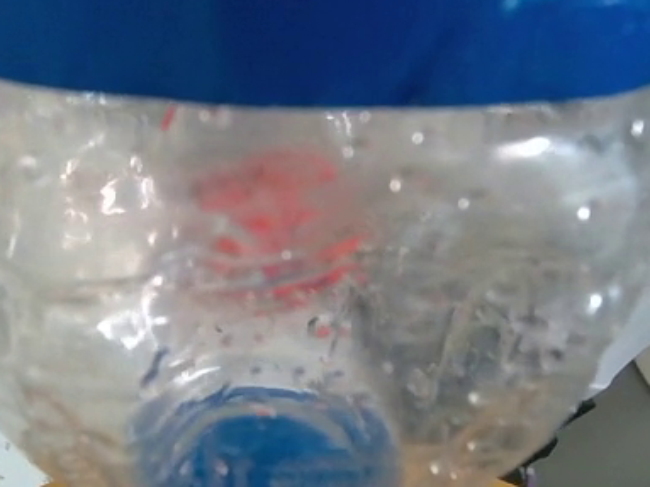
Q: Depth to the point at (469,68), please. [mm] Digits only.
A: 47
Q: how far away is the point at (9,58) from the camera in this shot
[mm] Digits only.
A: 46
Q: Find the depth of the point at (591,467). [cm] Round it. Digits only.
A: 65
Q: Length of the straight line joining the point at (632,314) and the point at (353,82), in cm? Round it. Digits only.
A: 37
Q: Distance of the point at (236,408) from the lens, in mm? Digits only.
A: 54
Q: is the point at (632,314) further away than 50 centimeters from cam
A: No.
